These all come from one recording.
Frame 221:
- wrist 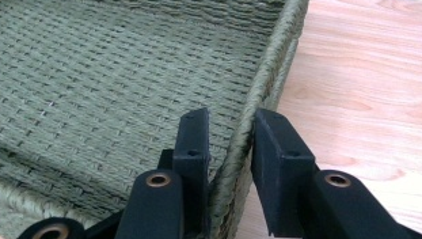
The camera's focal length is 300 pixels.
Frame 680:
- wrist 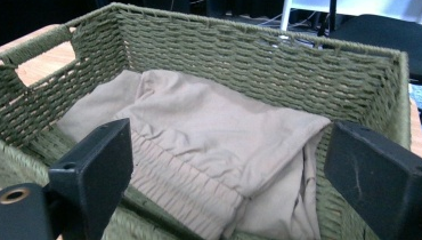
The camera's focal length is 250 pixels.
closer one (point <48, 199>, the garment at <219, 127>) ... Point <48, 199>.
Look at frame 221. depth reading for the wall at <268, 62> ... 13.8 cm.
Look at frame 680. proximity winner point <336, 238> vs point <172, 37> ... Point <336, 238>.
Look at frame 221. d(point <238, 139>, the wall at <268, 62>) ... 5.3 cm.
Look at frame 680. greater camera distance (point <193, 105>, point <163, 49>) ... Point <163, 49>.
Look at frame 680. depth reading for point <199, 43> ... 34.1 cm.
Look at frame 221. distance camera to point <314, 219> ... 7.0 cm.
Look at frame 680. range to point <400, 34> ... 91.1 cm.
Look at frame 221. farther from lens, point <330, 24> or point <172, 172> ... Point <330, 24>.
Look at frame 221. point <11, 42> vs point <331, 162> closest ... Point <331, 162>.
